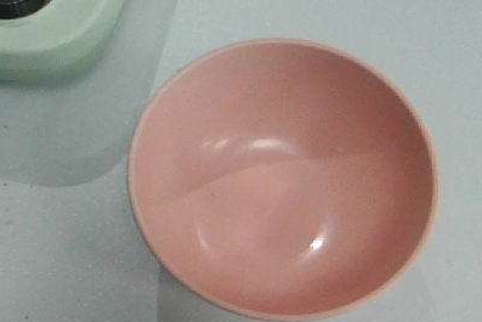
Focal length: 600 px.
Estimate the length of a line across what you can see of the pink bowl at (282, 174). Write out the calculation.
Real span ≈ 13.1 cm
Edge pixels: (129, 180), (436, 180)
Span in pixels = 436 - 129 = 307 px
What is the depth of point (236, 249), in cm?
29.9
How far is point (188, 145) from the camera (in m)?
0.28
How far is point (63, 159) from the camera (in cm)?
32.9
